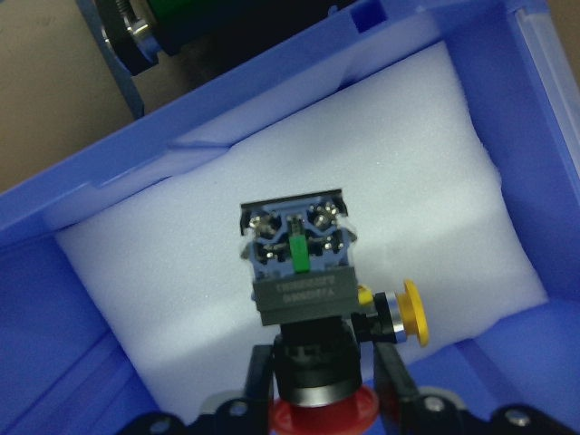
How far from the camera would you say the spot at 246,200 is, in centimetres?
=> 25.7
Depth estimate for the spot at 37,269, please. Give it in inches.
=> 9.3
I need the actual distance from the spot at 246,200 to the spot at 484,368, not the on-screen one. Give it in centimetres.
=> 16.7
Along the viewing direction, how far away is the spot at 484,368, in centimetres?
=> 23.7
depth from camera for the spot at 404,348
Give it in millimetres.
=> 268
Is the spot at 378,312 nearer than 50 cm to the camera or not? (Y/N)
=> Y
